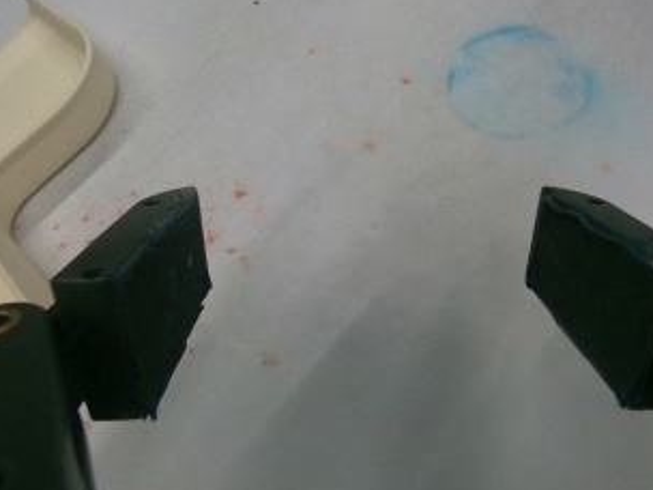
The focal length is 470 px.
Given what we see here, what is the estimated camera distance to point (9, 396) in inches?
2.29

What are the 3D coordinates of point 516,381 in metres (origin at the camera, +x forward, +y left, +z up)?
(0.111, -0.046, -0.033)

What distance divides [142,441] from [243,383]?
3.1 cm

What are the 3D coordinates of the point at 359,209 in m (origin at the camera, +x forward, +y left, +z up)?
(0.144, -0.010, 0.011)

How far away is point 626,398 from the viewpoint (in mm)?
76

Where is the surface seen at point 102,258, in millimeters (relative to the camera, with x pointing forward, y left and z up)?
(79, 37, -2)

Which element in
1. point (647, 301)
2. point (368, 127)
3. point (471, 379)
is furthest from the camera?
point (368, 127)

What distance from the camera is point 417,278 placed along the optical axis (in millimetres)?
129

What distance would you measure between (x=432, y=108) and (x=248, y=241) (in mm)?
75

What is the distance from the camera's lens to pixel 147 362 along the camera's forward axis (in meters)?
0.081

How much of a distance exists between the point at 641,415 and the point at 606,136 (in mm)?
78

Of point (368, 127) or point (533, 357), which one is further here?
point (368, 127)

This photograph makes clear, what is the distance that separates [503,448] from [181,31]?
0.659ft

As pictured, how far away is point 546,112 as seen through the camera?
0.466 feet

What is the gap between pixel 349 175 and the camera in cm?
15.0

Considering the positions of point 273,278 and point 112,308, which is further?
point 273,278

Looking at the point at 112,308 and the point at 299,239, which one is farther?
the point at 299,239

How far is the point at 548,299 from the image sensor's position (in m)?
0.096

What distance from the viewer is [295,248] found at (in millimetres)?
143

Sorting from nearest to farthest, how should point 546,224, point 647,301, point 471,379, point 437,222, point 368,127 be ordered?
point 647,301, point 546,224, point 471,379, point 437,222, point 368,127

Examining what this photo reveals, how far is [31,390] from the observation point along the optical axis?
0.059 meters

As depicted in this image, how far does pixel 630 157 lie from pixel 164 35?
0.616ft

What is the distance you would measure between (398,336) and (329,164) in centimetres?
6.2
